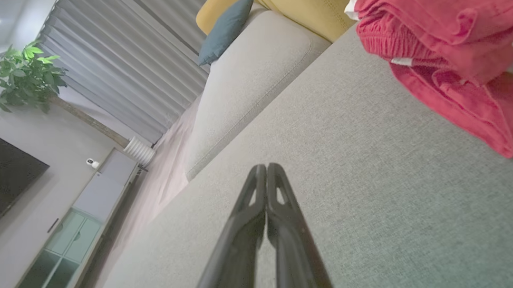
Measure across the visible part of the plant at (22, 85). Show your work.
True size ≈ 78.0 cm
Edges: (4, 111), (44, 55)
Apparent size = sqrt((44 - 4)^2 + (111 - 55)^2) = 69 px
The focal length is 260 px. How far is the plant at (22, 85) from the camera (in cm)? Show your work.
Distance from the camera = focal length * true size / apparent size = 260 * 78.0 / 69 = 293.9 cm
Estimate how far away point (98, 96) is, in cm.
385.5
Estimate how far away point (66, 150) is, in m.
2.988
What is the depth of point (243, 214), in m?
0.078
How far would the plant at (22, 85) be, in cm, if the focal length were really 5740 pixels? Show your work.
Distance from the camera = focal length * true size / apparent size = 5740 * 78.0 / 69 = 6488.7 cm
